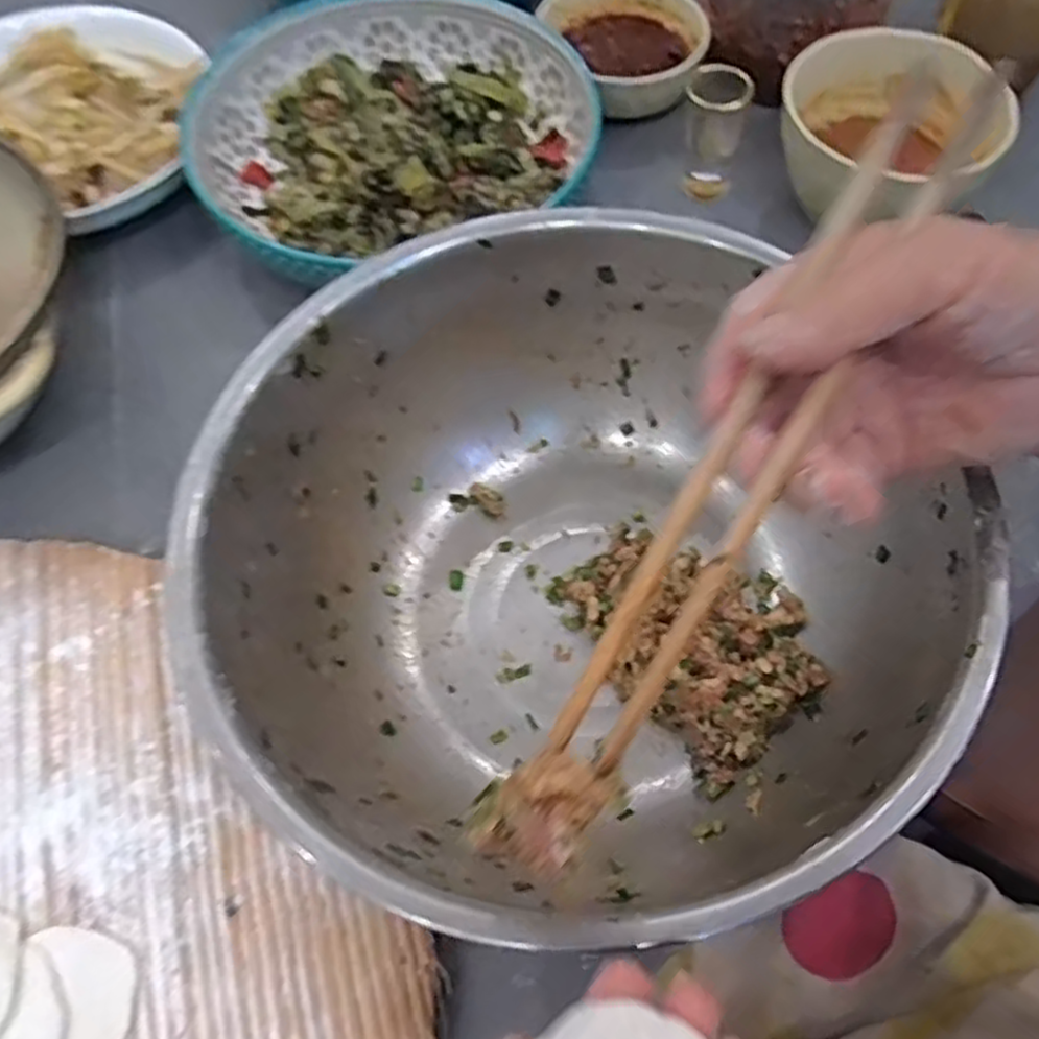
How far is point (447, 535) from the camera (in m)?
0.255
